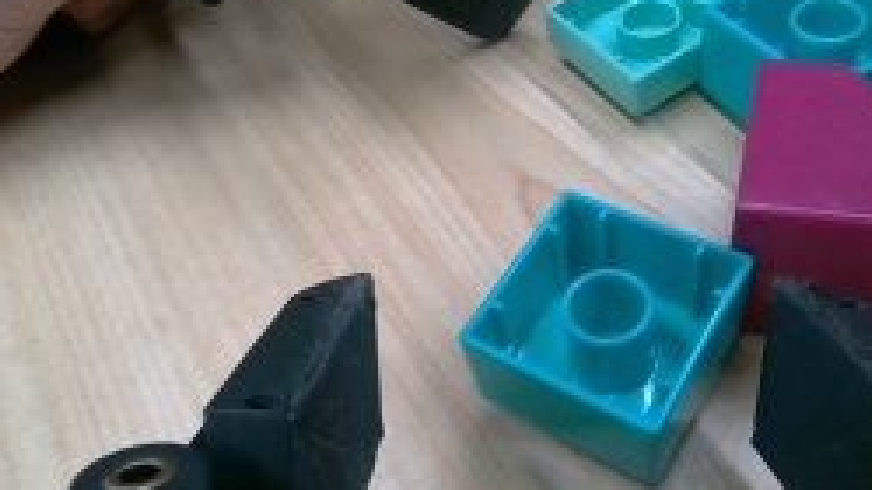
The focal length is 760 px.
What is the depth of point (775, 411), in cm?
9.1
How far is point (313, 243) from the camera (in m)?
0.15
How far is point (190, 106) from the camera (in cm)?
18.6
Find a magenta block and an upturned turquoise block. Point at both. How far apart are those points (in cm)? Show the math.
Magenta block: pixel (859, 187), depth ~ 10.4 cm
Upturned turquoise block: pixel (611, 327), depth ~ 11.9 cm
Difference across the image ~ 3.8 cm
Depth difference = 11.9 - 10.4 = 1.5 cm
Straight-line distance = sqrt(difference across the image**2 + depth difference**2) = sqrt(3.8**2 + 1.5**2) = 4.1 cm
